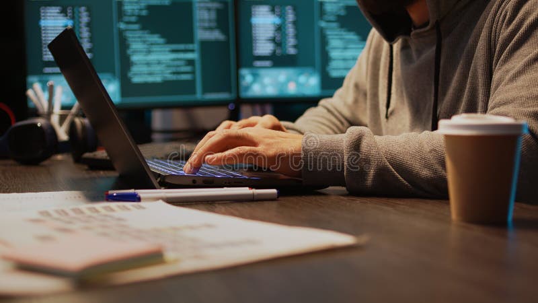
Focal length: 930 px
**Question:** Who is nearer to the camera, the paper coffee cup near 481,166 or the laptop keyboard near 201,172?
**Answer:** The paper coffee cup

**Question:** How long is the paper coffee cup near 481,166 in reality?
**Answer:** 0.096 meters

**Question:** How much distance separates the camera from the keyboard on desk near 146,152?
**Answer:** 1.399 meters

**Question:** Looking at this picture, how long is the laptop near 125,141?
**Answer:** 0.338 meters

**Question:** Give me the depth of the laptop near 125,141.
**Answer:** 1.080 meters

